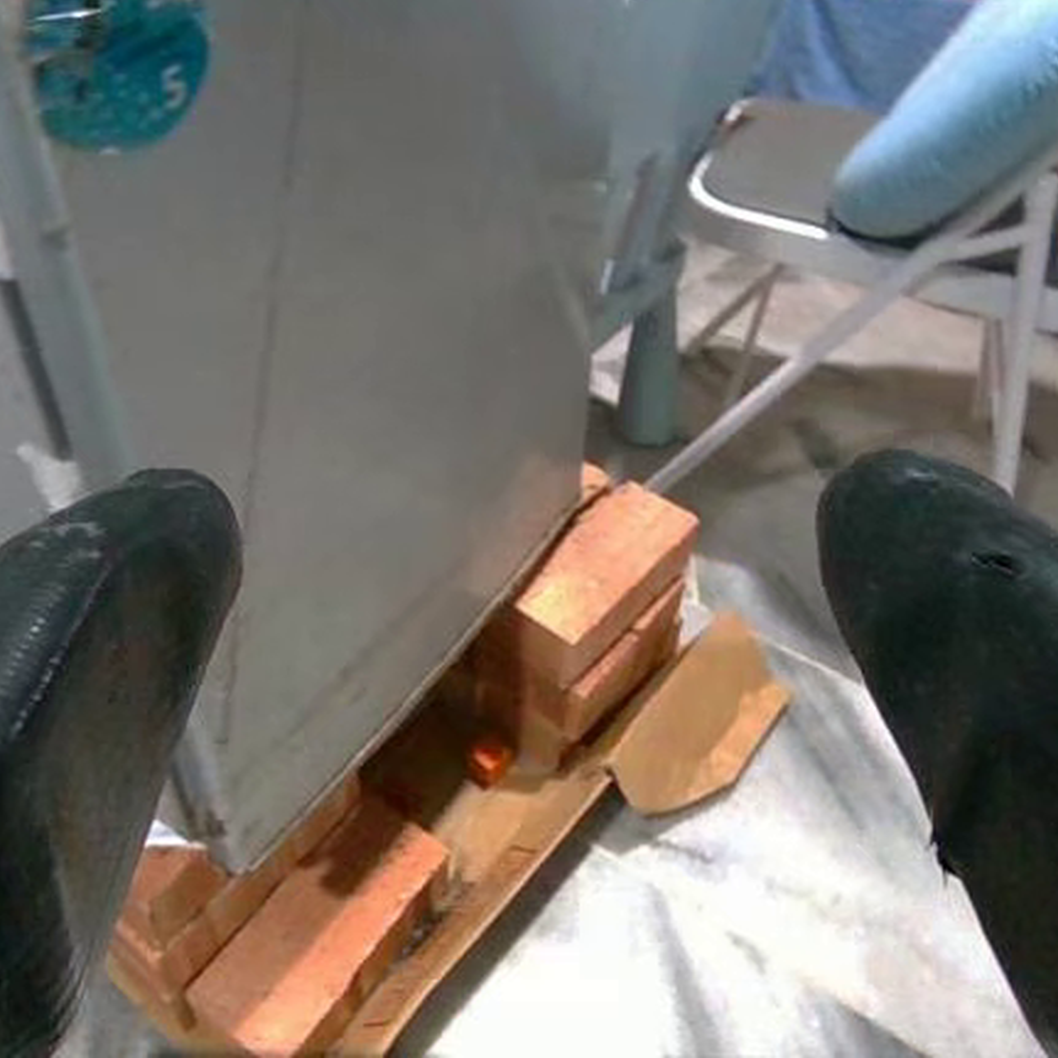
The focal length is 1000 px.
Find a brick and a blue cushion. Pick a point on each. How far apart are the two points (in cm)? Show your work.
Brick: at (278, 995), depth ≈ 71.2 cm
Blue cushion: at (992, 99), depth ≈ 76.0 cm
Offset in the image plane ≈ 85.7 cm
Depth offset = 76.0 - 71.2 = 4.8 cm
Straight-line distance = √(offset in the image plane² + depth offset²) = √(85.7² + 4.8²) = 85.8 cm
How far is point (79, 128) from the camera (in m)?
0.334
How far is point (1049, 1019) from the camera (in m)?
0.072
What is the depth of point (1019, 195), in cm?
83.2
